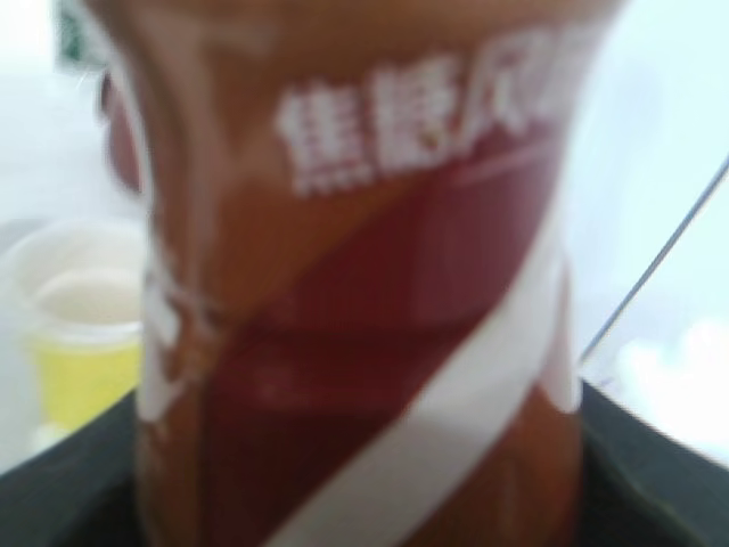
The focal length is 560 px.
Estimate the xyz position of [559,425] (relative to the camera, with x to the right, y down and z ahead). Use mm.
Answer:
(28, 25, 81)

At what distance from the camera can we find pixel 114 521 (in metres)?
0.065

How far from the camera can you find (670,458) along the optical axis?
72 mm

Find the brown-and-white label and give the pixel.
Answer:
(376,296)

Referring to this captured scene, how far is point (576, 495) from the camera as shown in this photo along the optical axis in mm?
74

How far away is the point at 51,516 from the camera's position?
61mm

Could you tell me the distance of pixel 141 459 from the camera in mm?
74

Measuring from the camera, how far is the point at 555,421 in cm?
8.3

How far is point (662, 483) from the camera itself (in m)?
0.066

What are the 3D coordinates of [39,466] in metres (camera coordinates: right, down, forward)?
(-0.042, 0.028, 0.073)

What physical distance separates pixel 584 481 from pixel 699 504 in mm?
14

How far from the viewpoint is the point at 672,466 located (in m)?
0.070
